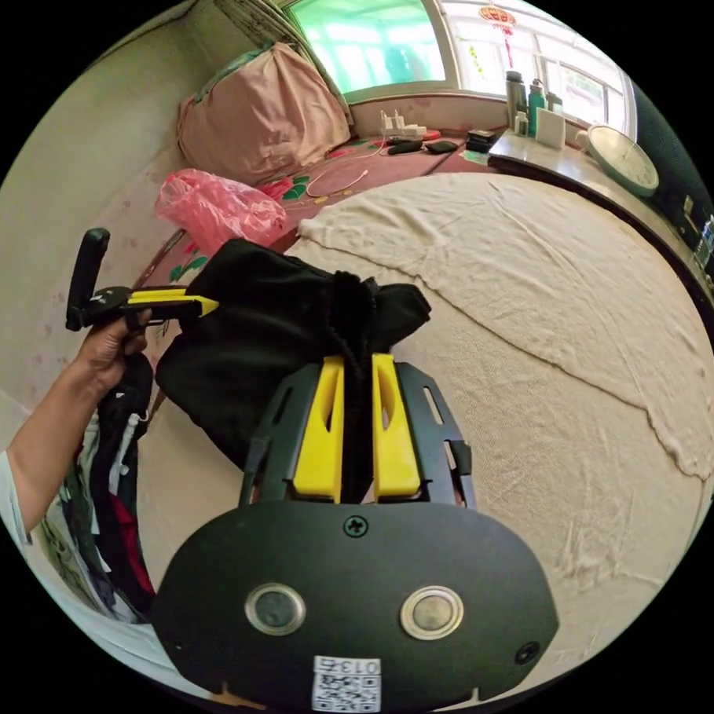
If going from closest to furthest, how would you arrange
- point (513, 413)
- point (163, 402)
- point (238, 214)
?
1. point (513, 413)
2. point (163, 402)
3. point (238, 214)

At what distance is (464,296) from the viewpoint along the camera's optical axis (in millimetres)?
233

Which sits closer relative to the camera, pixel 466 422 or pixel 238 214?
pixel 466 422

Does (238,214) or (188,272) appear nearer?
(238,214)

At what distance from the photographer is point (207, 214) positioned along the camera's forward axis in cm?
40.4

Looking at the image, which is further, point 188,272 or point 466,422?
point 188,272

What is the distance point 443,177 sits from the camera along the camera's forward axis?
0.367 metres

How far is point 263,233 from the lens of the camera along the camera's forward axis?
493mm

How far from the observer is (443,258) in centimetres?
26.5

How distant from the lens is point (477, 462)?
0.163 metres

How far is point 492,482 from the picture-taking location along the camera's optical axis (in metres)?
0.152

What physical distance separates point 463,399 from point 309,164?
4.323ft

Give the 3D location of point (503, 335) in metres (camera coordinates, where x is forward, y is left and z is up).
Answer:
(0.203, -0.155, 0.023)

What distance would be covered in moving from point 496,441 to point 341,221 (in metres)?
0.409

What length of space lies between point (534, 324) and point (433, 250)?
163mm

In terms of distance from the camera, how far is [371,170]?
2.109ft

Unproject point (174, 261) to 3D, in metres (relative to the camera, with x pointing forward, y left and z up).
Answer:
(0.905, 1.019, 0.537)

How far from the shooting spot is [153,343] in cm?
58.8

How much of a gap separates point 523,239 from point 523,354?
198mm

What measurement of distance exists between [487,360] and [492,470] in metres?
0.106

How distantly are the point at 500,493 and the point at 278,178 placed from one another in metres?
1.478

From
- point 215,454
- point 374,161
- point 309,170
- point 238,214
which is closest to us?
point 215,454

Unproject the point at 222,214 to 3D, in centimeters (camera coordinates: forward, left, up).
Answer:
(42.5, 33.8, 36.1)
